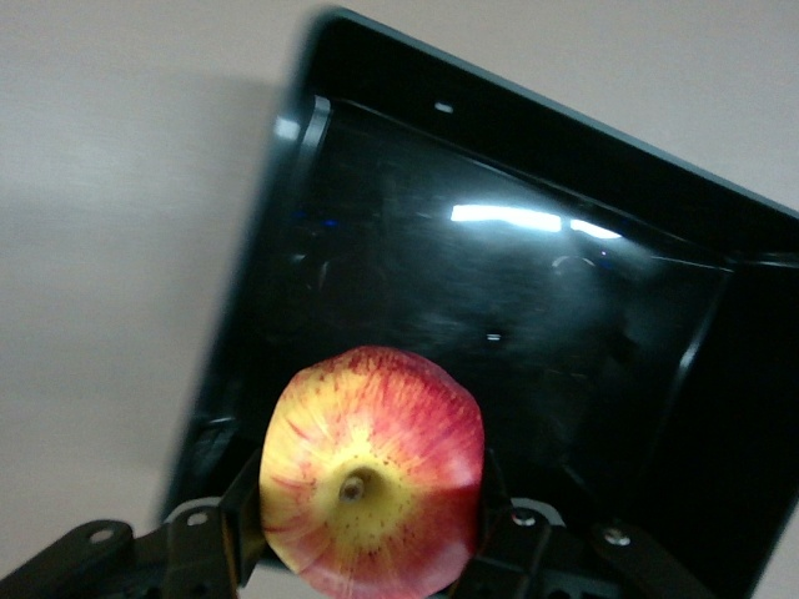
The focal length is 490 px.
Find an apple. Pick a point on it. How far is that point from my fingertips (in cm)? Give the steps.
Where the fingertips would meet: pixel (373, 487), depth ≈ 16.4 cm
Apple: pixel (372, 461), depth ≈ 13.1 cm
Ahead = object depth − fingertip depth = 13.1 − 16.4 = -3.3 cm
Right of the fingertips ≈ 0.2 cm
Down from the fingertips ≈ -2.0 cm
Distance = √(ahead² + right² + down²) = √((-3.3)² + 0.2² + (-2.0)²) = 3.9 cm
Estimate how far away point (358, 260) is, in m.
0.304
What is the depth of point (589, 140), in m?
0.221
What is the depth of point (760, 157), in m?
0.333
